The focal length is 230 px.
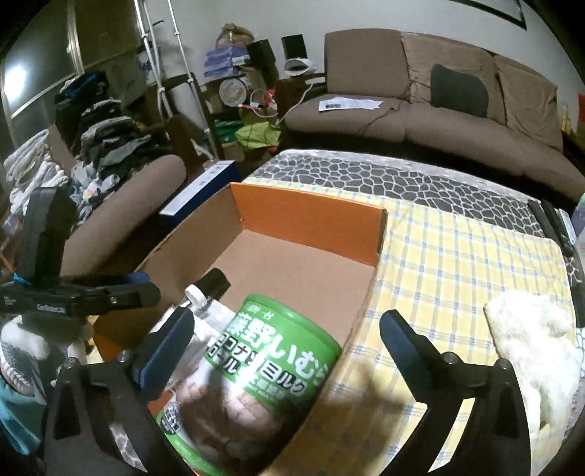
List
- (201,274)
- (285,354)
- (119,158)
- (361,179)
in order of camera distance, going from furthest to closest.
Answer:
(119,158), (361,179), (201,274), (285,354)

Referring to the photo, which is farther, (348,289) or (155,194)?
(155,194)

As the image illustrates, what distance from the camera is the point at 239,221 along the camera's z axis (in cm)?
37.2

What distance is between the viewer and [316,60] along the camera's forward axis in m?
1.26

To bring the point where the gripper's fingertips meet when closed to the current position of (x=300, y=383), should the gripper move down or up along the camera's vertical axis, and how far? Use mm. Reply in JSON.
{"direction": "down", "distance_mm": 59}

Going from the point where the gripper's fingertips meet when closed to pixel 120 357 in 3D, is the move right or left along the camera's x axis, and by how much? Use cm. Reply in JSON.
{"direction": "left", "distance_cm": 6.7}

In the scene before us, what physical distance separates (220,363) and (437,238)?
33.7 centimetres

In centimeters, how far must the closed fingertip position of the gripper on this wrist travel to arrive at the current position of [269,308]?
3.3

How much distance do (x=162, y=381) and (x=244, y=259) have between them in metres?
0.27

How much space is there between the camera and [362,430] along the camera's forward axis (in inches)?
5.94

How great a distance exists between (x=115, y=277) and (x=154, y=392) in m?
0.19

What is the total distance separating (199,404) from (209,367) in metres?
0.03

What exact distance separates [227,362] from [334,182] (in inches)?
15.89

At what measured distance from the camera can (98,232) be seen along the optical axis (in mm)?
570

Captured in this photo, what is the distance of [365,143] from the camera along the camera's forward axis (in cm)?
89.6

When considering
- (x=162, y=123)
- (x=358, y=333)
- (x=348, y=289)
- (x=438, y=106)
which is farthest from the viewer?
(x=438, y=106)

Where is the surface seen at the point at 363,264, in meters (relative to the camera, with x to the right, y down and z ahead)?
(0.102, 0.028, 0.288)

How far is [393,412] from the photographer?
15.6cm

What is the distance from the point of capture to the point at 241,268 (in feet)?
1.07

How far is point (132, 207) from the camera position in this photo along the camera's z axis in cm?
67.2

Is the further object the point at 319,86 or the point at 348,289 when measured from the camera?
the point at 319,86

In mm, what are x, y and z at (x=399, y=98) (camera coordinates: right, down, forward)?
(672, -869, 1021)

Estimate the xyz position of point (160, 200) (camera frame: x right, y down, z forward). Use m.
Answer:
(-0.496, -0.167, 0.769)

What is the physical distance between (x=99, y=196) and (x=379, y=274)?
0.94m

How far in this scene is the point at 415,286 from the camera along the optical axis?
0.25 metres

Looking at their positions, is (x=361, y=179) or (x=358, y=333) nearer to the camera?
(x=358, y=333)

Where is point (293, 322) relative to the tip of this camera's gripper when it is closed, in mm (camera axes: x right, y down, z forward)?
(3, 18, 20)
